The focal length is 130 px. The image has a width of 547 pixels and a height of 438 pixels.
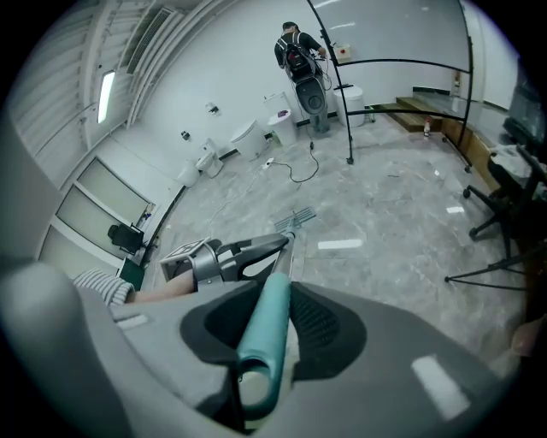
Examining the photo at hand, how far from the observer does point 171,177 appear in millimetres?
3072

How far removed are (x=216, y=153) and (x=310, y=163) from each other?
2.399 meters

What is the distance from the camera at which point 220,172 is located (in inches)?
98.68

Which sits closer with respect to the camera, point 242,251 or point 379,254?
point 242,251

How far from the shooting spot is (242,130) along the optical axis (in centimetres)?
181.0

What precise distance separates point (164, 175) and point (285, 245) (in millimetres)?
4328

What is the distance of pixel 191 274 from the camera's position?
13.3 centimetres

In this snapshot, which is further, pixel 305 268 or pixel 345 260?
pixel 305 268

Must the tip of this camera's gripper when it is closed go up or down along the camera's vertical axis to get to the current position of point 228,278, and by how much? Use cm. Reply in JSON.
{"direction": "down", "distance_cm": 2.4}

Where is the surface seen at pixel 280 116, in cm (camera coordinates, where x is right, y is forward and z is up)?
(8.4, 157.0, 147.4)

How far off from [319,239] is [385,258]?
0.422 m

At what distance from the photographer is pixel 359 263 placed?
2.111 ft

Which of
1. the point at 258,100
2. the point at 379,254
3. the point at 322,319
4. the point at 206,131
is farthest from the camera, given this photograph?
the point at 206,131

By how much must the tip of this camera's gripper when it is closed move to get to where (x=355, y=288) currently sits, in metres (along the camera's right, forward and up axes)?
(0.445, 0.475, -0.323)

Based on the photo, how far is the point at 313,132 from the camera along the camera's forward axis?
5.656 feet

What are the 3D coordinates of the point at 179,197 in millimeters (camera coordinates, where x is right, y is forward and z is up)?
(-2754, 3189, 636)

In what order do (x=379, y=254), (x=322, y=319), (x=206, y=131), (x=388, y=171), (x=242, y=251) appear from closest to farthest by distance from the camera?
(x=322, y=319)
(x=242, y=251)
(x=379, y=254)
(x=388, y=171)
(x=206, y=131)

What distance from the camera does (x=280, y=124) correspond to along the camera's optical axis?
1.559 m

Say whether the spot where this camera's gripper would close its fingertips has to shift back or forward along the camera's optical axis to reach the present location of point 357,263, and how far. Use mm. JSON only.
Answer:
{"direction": "forward", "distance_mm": 541}

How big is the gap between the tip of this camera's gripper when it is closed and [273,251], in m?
0.077

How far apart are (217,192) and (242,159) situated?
820mm

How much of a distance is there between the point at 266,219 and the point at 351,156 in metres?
0.977

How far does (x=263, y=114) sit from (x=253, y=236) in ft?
7.486

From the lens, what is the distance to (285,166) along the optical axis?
58.98 inches

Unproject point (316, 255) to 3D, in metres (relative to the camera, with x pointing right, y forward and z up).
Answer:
(0.267, 0.789, -0.231)

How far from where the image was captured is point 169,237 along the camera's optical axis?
209.7 centimetres

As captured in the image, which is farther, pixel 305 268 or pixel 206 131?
pixel 206 131
